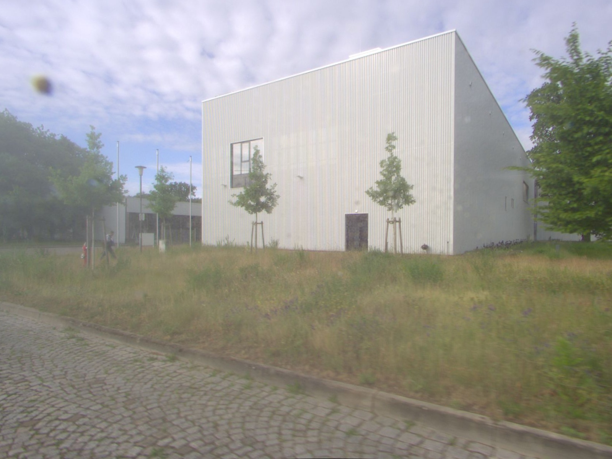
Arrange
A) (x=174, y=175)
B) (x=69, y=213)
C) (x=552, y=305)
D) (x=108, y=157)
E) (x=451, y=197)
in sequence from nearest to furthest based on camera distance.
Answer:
(x=552, y=305), (x=108, y=157), (x=451, y=197), (x=174, y=175), (x=69, y=213)

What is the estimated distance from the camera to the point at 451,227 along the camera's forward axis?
24240mm

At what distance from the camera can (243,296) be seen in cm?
828

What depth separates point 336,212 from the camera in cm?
2958

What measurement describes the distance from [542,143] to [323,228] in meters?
23.8

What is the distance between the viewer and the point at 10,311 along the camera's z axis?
8261 mm

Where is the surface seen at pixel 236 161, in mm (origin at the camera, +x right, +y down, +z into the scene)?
(-6762, -6385, 37596)

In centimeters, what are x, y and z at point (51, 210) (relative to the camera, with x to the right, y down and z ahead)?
(-2872, -200, 4434)

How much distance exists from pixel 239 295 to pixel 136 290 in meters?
2.68

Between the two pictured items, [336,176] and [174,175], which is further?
[336,176]

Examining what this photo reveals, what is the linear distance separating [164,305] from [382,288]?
462 cm

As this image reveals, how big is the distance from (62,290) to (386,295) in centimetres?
755

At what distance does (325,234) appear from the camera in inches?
1190

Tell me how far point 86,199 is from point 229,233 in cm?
2258

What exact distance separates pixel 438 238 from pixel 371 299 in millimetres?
18606

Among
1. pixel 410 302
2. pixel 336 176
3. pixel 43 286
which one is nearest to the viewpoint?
pixel 410 302

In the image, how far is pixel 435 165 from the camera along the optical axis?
2495 centimetres

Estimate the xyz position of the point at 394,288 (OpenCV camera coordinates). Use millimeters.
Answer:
(2133, 1354, 8858)

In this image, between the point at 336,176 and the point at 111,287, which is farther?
the point at 336,176

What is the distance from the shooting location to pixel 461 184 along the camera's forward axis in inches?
1018

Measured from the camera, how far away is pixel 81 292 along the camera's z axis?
860 cm

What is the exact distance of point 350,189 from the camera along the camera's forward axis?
28.9 meters

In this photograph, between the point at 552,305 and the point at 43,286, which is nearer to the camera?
the point at 552,305
